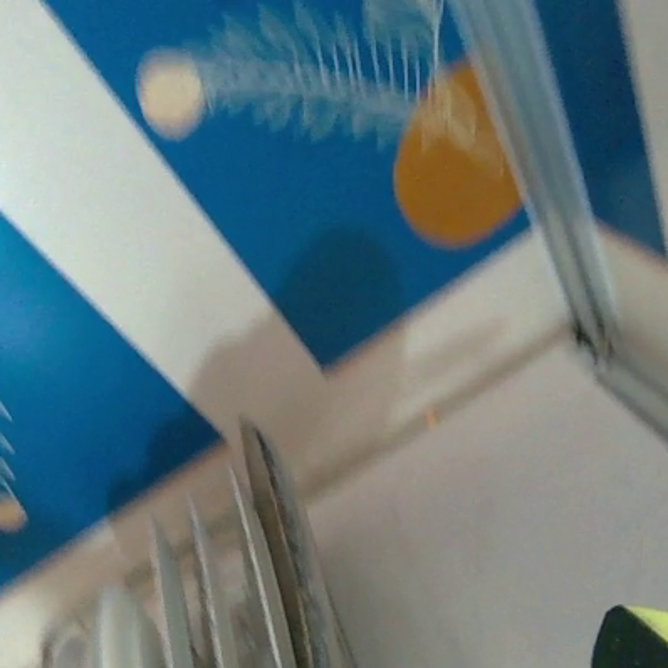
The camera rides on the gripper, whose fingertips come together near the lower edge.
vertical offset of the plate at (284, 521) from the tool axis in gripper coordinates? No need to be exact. It's 20 cm down in the gripper's frame.
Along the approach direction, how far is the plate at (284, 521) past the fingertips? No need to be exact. Something like 30 cm.
